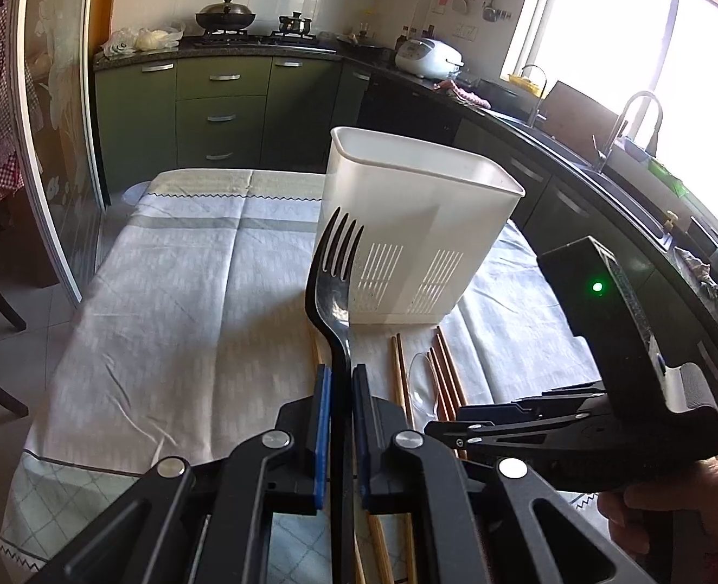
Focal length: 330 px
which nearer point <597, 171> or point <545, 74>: point <597, 171>
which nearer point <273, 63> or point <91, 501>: point <91, 501>
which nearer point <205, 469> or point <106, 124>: point <205, 469>
